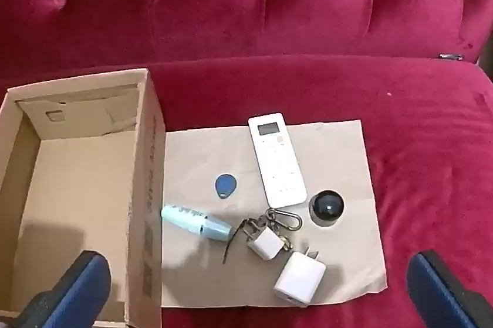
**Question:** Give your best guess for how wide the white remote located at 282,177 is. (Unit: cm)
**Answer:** 4.7 cm

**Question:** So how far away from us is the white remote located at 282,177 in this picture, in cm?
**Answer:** 43.3 cm

